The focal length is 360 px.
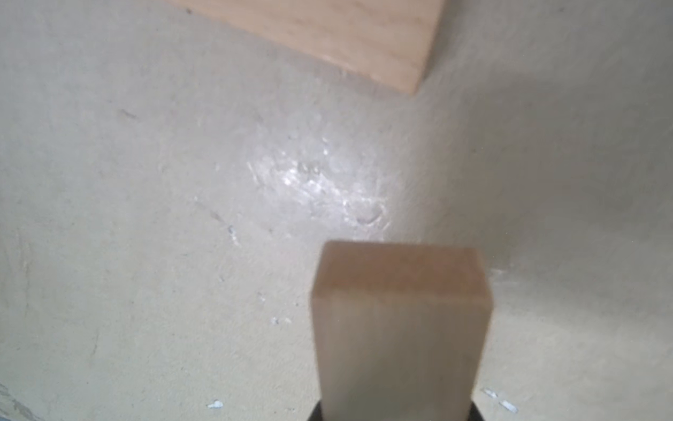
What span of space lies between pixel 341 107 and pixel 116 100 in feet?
0.23

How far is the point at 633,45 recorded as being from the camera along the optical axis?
0.230ft

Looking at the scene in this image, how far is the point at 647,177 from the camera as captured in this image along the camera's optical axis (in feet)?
0.26

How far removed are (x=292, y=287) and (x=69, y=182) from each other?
0.273 feet

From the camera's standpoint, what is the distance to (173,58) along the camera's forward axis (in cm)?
10.7

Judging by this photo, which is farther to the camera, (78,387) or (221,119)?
(78,387)

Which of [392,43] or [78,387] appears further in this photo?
[78,387]

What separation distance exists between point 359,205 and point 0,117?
0.397ft

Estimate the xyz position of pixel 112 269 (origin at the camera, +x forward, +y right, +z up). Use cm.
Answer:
(15.4, -8.4, -2.2)

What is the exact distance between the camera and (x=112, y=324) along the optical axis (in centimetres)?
17.1

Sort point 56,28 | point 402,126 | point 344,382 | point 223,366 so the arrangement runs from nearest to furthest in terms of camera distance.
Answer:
1. point 344,382
2. point 402,126
3. point 56,28
4. point 223,366

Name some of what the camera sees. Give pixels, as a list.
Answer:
- pale natural-wood rectangular plank (400, 326)

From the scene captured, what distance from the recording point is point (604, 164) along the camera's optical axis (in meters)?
0.08

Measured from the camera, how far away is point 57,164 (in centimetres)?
13.9

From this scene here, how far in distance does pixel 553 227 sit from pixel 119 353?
0.19 m

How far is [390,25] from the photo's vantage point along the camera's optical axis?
0.07m

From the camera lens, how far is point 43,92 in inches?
5.00

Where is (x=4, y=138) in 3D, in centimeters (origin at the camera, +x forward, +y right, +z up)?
(14.1, -10.8, 2.2)
